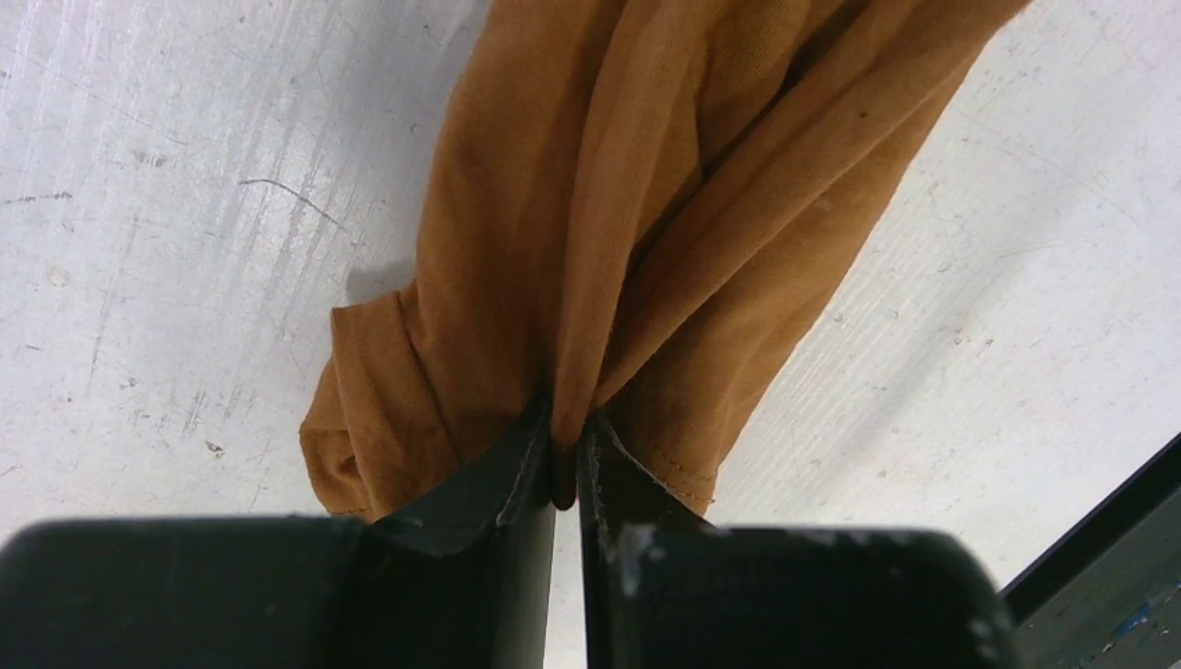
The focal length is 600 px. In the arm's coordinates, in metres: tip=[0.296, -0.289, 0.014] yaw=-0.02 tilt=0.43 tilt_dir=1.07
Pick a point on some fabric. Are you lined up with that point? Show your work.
Fabric: pixel (683, 138)
Spot straight below the gripper: (563, 401)
Offset right in the picture ≈ 0.021 m
Offset up in the picture ≈ 0.066 m
Picture right, in the arm's axes = (cos(yaw), sin(yaw)) = (cos(-0.02), sin(-0.02)) = (1.000, -0.020)
Picture up, in the arm's axes = (-sin(yaw), cos(yaw)) = (0.020, 1.000)
Move = offset right * picture right + offset up * picture up = 0.021 * (1.000, -0.020) + 0.066 * (0.020, 1.000) = (0.022, 0.066) m
New position = tip + move = (0.296, -0.289) + (0.022, 0.066) = (0.318, -0.223) m
Distance to move = sqrt(0.022^2 + 0.066^2) = 0.070 m
Lined up (within 0.02 m)? 0.070 >= 0.02, so no
